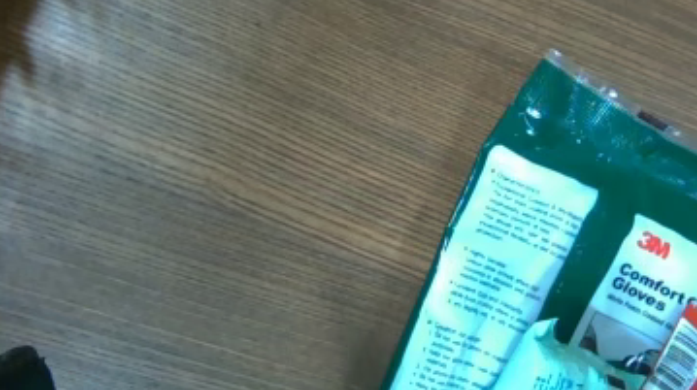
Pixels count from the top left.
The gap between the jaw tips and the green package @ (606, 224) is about 7.7 in.
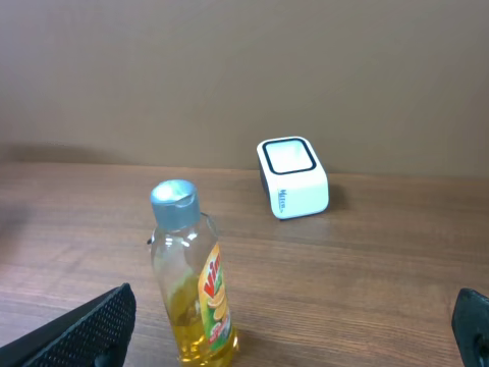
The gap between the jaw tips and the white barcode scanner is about 15.4 in.
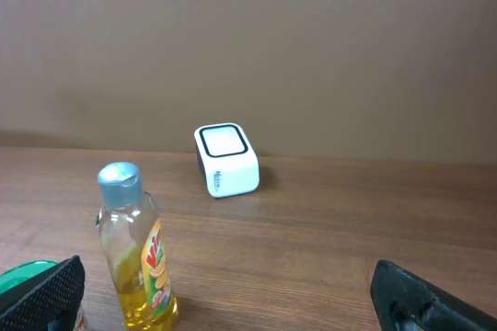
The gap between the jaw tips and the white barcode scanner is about 15.4 in.
